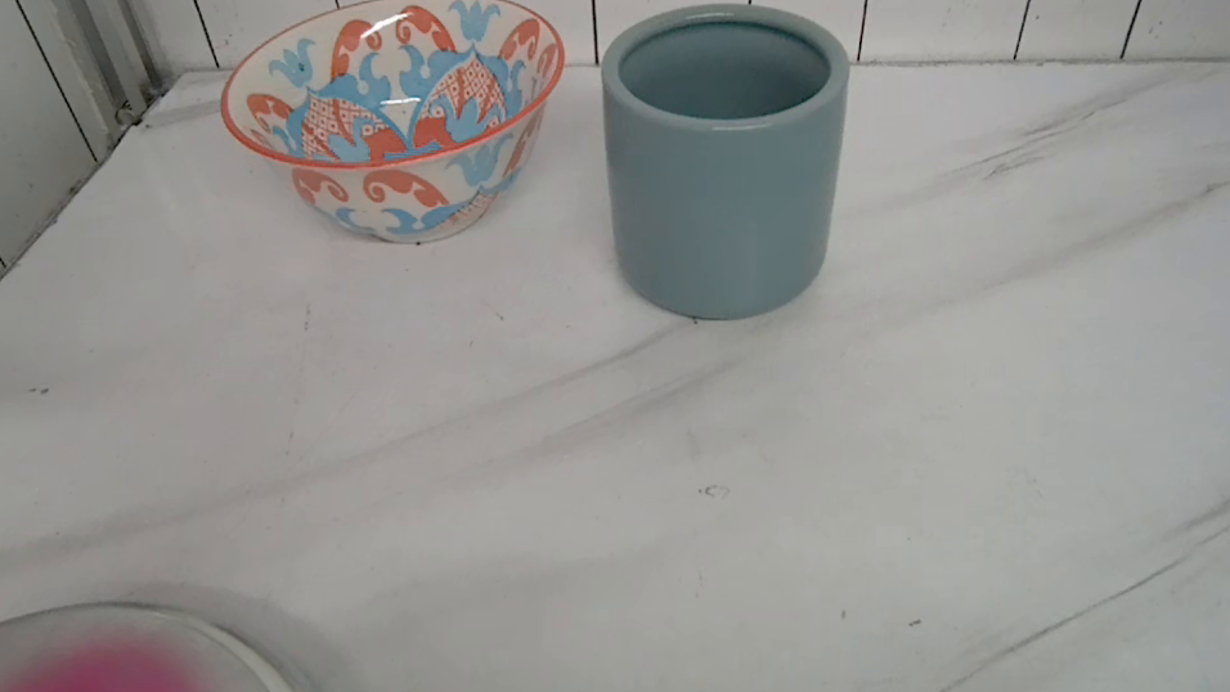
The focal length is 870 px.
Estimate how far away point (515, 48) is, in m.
0.334
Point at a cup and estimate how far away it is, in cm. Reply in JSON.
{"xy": [727, 84], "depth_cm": 28.8}
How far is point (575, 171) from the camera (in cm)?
34.5
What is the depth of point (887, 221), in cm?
31.5
